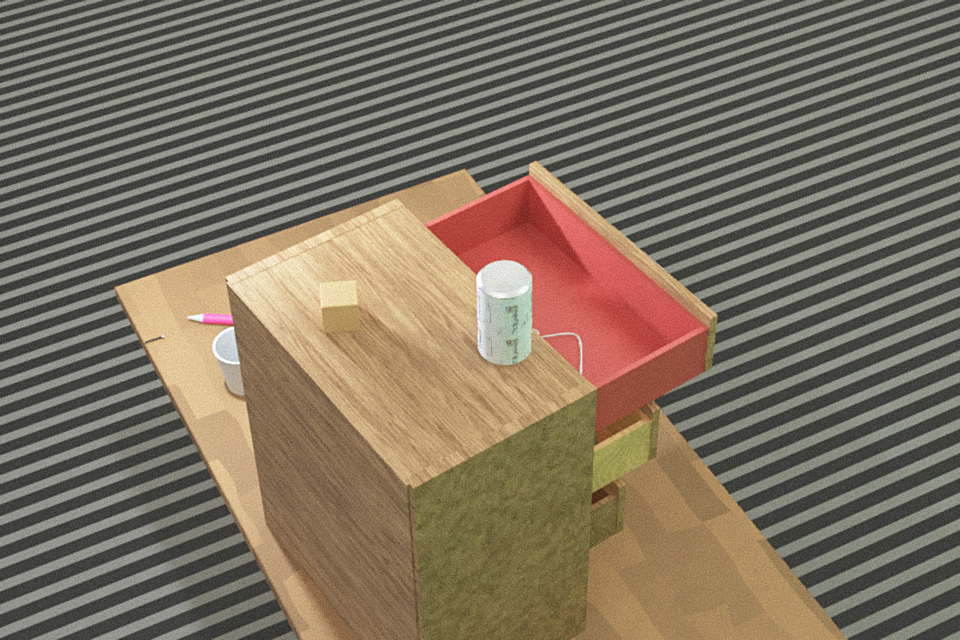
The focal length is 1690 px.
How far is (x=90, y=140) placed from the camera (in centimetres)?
435.1

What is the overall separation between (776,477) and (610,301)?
1300mm

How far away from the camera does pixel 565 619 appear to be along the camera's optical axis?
2346 millimetres

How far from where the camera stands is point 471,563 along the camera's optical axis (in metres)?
2.114

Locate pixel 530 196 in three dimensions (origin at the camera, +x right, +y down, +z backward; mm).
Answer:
(72, -176, -2418)

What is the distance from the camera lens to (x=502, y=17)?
4.720 meters

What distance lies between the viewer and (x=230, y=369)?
8.805ft

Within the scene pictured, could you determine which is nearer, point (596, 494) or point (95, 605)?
point (596, 494)

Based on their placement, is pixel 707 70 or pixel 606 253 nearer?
pixel 606 253

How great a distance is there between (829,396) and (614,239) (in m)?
1.522

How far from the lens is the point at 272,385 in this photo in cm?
222.1

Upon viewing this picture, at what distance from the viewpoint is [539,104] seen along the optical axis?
4431mm

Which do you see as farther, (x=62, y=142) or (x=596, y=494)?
(x=62, y=142)

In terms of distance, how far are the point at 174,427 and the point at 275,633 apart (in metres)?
0.597

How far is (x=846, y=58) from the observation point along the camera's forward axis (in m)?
4.556

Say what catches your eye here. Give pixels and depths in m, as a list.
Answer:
- cube (339, 306): 2.100 m

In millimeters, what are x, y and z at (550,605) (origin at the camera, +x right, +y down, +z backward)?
(96, 387, -2297)

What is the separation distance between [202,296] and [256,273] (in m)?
0.720
